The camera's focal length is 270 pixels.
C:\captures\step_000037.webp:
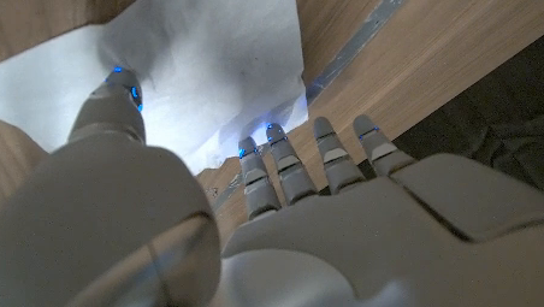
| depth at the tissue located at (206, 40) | 0.127 m |
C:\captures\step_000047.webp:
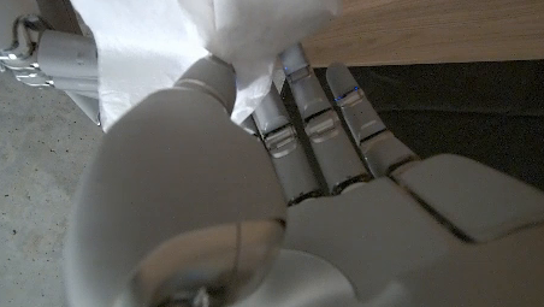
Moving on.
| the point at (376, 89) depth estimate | 0.604 m |
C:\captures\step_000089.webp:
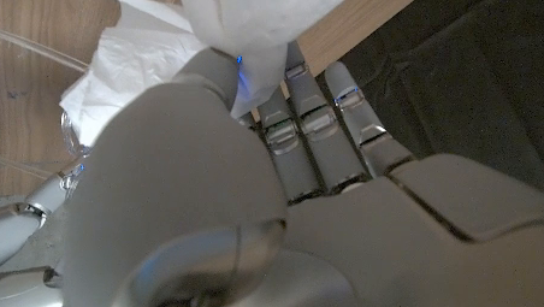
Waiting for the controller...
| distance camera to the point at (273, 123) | 0.129 m |
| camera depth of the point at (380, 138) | 0.122 m |
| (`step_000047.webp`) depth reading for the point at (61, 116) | 0.764 m |
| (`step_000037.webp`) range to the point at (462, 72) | 0.298 m |
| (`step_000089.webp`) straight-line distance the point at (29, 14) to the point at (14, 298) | 0.258 m |
